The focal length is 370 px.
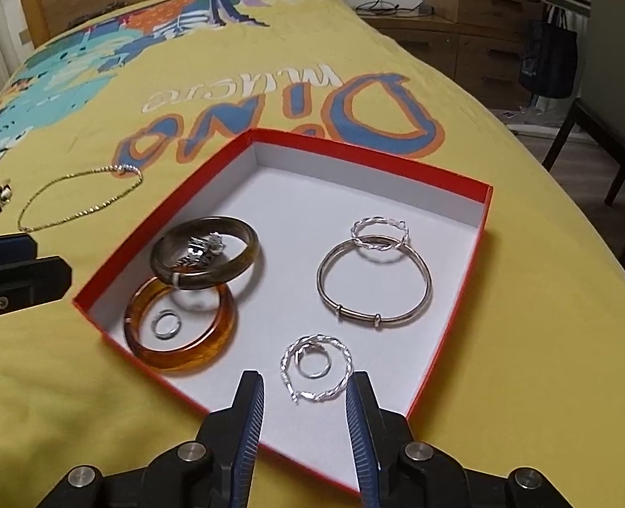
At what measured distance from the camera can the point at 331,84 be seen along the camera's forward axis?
0.444 metres

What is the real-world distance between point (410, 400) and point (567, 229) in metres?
0.208

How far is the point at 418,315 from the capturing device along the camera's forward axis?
0.675 ft

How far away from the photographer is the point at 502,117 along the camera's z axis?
1.490 m

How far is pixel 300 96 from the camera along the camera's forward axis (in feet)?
1.355

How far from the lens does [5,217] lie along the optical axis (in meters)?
0.319

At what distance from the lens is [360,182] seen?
0.280 meters

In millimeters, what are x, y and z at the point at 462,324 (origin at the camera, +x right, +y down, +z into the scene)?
(87, 39, 197)

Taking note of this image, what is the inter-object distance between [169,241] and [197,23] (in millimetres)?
1070

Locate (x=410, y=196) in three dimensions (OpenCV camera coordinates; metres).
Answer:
(0.072, -0.043, 0.263)

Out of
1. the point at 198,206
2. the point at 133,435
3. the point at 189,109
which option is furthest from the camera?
the point at 189,109

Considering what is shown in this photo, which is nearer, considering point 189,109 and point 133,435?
point 133,435

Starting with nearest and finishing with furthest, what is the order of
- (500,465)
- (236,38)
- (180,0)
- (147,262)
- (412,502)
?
(412,502), (500,465), (147,262), (236,38), (180,0)

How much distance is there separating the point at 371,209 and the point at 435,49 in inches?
58.24

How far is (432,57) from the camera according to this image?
1.389 m

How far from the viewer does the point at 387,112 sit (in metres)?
0.379

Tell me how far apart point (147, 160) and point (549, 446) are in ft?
1.357

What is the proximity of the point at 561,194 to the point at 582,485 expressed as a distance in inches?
11.07

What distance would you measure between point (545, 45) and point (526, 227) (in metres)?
1.415

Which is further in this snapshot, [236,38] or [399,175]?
[236,38]

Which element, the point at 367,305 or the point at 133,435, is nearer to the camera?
the point at 133,435

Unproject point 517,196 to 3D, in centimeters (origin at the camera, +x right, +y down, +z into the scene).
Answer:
(17.7, -5.3, 28.2)

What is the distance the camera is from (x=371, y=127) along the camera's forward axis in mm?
352
